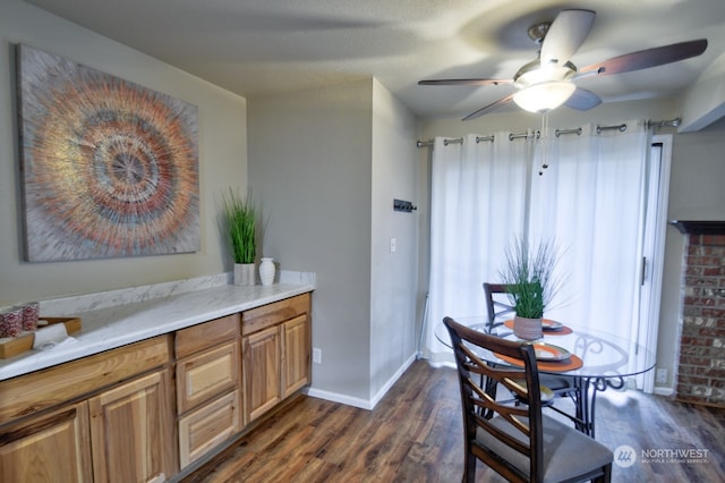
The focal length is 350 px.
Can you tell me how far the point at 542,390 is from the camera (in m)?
1.81

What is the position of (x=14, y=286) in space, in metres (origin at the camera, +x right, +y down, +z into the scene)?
(-1.62, 0.21, 1.61)

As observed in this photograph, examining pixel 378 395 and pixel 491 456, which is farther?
pixel 378 395

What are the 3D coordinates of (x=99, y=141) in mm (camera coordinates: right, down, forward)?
(-1421, -541, 1869)

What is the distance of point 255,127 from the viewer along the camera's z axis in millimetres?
2832

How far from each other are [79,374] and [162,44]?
1776mm

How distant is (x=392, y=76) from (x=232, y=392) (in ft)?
7.51

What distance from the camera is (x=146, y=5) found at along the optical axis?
1.63 meters

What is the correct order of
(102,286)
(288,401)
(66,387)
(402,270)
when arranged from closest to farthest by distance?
(66,387), (102,286), (288,401), (402,270)

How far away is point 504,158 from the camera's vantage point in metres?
3.04

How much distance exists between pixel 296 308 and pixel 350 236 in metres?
0.66

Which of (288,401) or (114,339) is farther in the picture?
(288,401)

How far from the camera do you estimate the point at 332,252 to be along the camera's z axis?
2605 mm

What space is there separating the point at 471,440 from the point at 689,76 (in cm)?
274

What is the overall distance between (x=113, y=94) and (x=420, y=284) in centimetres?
283

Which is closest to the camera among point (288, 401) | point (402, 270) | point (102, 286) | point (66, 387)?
point (66, 387)

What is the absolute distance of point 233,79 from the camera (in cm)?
248

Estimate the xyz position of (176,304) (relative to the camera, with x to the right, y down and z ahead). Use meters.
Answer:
(-1.08, 0.37, 2.01)

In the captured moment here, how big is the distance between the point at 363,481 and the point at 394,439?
16.6 inches

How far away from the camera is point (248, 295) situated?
7.49 feet

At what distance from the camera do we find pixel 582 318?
2834 millimetres

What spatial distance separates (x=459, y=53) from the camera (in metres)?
2.06
